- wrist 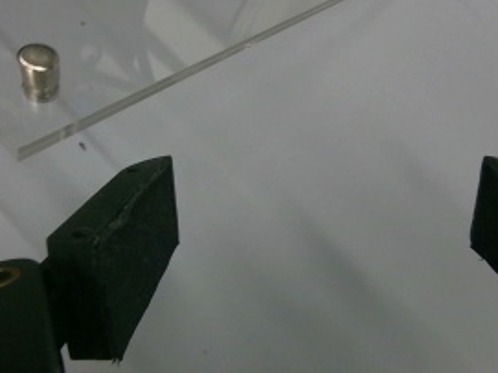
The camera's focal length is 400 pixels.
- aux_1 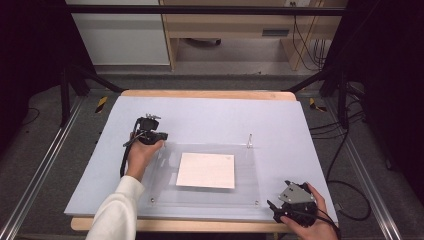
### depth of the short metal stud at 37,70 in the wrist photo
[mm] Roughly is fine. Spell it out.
one hundred twenty-seven millimetres

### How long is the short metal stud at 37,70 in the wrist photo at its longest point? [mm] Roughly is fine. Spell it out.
nineteen millimetres

